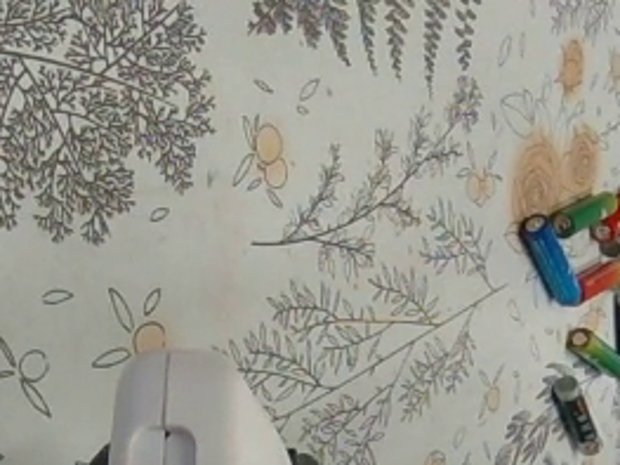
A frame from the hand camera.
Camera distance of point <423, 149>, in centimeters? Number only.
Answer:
29.3
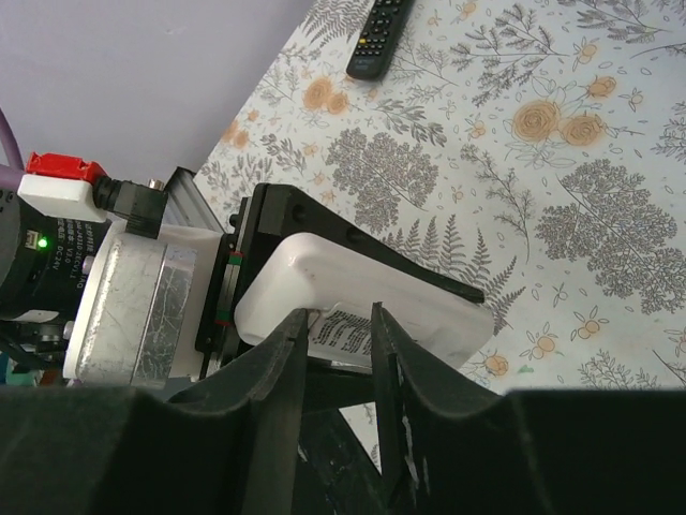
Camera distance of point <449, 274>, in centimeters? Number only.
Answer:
39.8
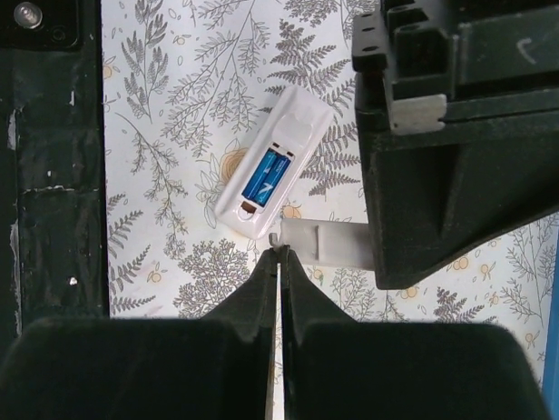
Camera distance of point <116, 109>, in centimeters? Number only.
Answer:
29.4
